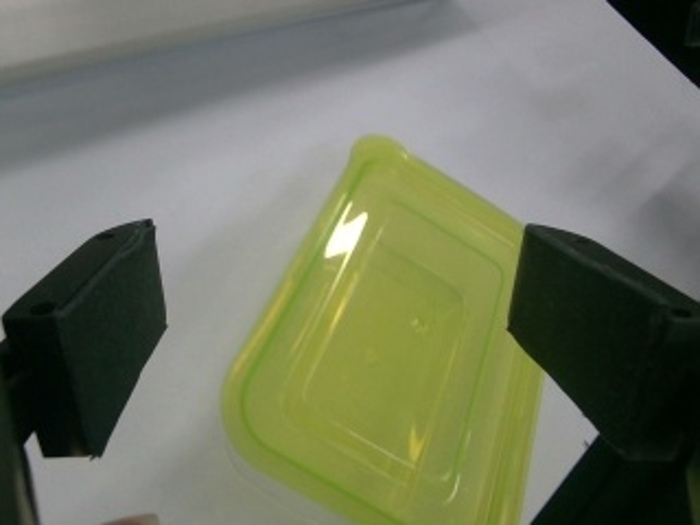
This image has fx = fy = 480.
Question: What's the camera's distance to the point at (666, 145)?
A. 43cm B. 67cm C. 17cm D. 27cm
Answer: A. 43cm

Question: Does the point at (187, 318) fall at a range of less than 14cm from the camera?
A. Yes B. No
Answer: B. No

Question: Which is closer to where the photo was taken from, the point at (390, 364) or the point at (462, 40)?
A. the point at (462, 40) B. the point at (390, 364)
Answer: B. the point at (390, 364)

